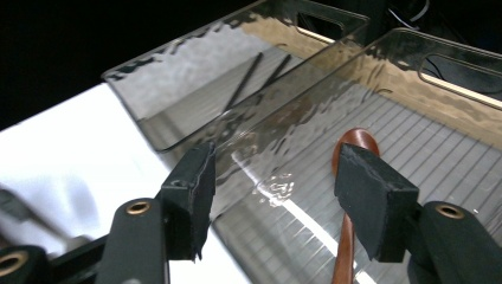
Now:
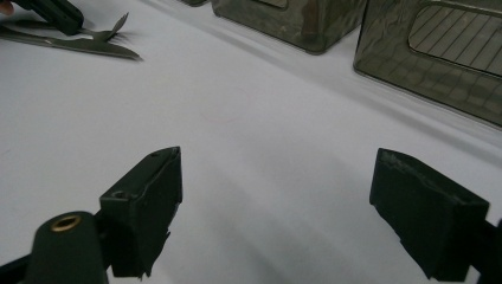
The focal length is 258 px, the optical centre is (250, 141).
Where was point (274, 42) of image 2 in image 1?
out of view
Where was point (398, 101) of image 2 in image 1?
out of view
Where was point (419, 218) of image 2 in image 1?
on the gripper
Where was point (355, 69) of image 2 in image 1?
out of view
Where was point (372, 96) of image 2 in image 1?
out of view
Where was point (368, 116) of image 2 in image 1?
out of view
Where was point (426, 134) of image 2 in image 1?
out of view
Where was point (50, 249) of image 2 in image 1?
on the gripper
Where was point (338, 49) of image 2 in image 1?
out of view
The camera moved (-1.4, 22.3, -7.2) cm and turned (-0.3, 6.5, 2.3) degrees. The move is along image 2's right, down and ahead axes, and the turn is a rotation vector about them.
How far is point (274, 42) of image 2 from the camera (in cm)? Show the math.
Match in image 1: out of view, so can't triangulate
Depth by eye ≈ 24.5 cm
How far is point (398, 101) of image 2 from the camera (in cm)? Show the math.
Match in image 1: out of view, so can't triangulate
Depth by eye ≈ 17.8 cm
